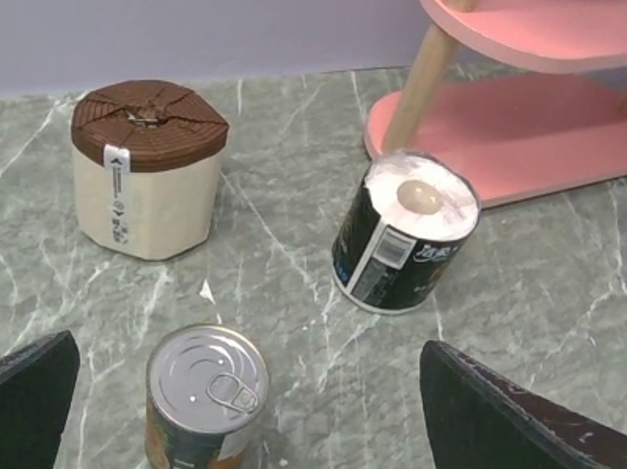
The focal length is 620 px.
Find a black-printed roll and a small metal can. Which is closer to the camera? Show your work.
Black-printed roll: at (414, 214), depth ≈ 48.9 cm
Small metal can: at (206, 374), depth ≈ 37.0 cm
Compare the depths: 37.0 < 48.9
Closer: small metal can
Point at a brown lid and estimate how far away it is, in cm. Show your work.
Position in the image: (162, 119)
Edges: (71, 126), (227, 126)
Size in the image = 227 − 71 = 156 px
Physical size ≈ 12.1 cm
Distance = focal length × physical size / size in the image = 620 × 12.1 / 156 = 48.1 cm
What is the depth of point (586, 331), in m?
0.585
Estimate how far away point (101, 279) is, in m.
0.524
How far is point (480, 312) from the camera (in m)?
0.575
